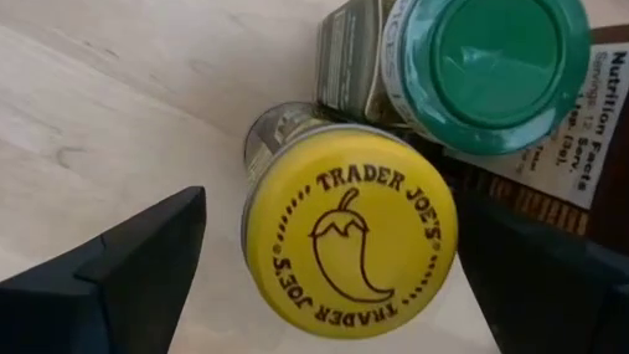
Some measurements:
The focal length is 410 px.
Which way, up or down in its own camera frame, should the end effector shift to point directly at the green-lidded jar seen at (x=495, y=41)?
up
State the gripper-frame displacement from the fingertips to the brown spice packet seen at (x=623, y=143).
6.3 centimeters to the right, 2.2 centimeters up and 1.4 centimeters back
Lateral shift needed to align the end effector with the green-lidded jar seen at (x=495, y=41)?
3.4 centimeters to the right
Give the straight-line distance between the yellow-lidded jar seen at (x=350, y=229) and the tool tip.
~2.2 centimeters
